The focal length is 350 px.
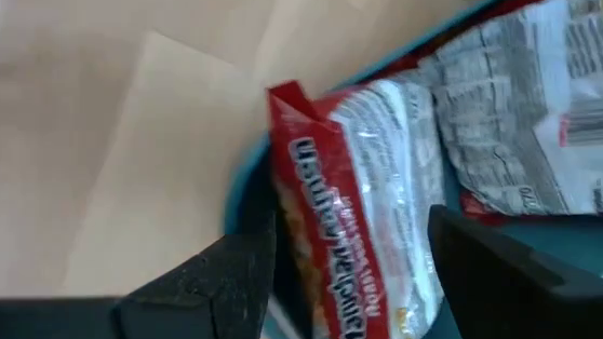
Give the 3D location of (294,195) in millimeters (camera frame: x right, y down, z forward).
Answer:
(-2, 9, 122)

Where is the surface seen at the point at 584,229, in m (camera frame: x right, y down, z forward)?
(0.158, 0.034, 0.191)

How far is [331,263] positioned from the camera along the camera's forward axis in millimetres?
125

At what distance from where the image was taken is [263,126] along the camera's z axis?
18.0 centimetres

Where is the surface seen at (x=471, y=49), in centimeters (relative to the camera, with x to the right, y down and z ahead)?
(8.4, -5.9, 17.0)

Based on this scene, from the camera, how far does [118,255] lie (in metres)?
0.164

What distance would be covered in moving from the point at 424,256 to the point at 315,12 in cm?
13.1

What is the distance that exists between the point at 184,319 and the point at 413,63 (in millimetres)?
180

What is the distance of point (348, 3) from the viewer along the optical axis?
7.31 inches

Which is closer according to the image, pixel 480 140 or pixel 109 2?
pixel 109 2

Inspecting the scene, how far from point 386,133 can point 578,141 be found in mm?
109

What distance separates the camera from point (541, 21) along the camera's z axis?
147 mm

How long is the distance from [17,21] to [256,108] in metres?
0.099

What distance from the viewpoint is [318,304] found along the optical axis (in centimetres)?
13.2

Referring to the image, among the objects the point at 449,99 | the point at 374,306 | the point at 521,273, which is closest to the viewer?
the point at 521,273

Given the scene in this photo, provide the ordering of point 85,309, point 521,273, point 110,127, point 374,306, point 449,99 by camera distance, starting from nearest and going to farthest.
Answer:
point 85,309 → point 521,273 → point 374,306 → point 110,127 → point 449,99

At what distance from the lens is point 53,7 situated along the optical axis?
0.459ft

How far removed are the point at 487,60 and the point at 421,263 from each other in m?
0.103

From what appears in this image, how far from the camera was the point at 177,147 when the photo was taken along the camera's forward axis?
6.53 inches

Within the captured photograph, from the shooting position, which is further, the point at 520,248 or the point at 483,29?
the point at 483,29

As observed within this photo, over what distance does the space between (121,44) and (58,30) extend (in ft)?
0.074

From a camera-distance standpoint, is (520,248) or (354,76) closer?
(520,248)

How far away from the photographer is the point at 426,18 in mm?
205
